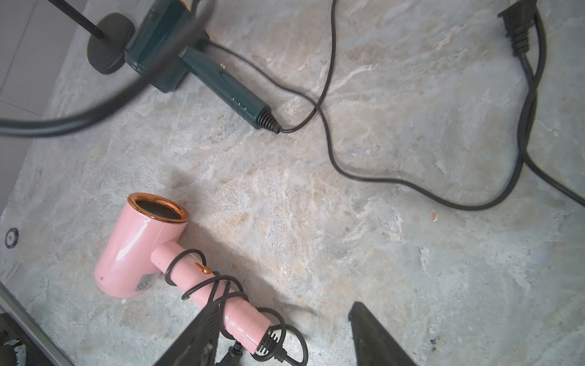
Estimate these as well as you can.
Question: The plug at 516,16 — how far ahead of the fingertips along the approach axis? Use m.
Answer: Roughly 0.195 m.

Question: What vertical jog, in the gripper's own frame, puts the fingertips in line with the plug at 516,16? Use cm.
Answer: Up: 14.4 cm.

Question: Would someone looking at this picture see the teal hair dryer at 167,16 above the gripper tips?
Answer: Yep.

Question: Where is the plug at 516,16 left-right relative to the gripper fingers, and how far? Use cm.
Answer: Right: 22.8 cm.

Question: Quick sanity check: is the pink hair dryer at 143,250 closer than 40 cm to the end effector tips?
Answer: Yep.

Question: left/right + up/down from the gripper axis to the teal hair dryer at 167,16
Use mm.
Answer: Left: 164 mm, then up: 168 mm.

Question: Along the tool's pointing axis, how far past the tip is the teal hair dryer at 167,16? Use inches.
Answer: Roughly 11.6 in.

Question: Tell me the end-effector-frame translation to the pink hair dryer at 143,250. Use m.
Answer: Left: 0.173 m, then down: 0.082 m, then forward: 0.132 m.

